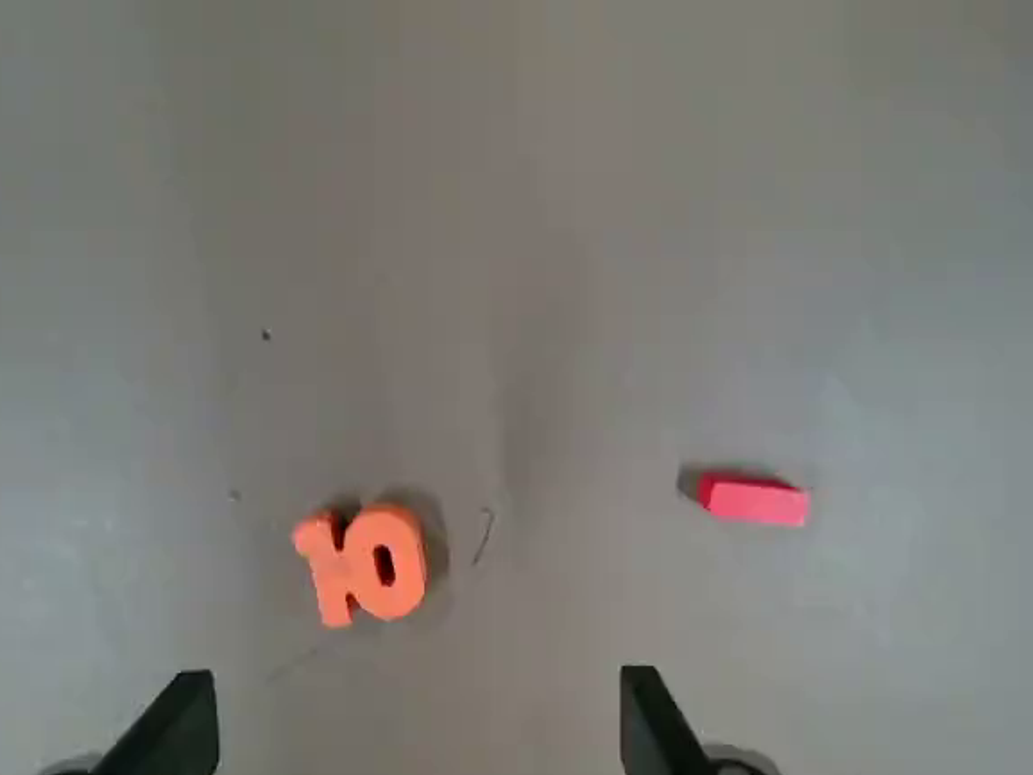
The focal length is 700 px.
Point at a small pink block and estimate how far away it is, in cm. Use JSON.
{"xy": [765, 502], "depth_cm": 22.1}
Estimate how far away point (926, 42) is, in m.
0.204
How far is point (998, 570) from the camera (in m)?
0.234
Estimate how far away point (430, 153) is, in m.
0.214
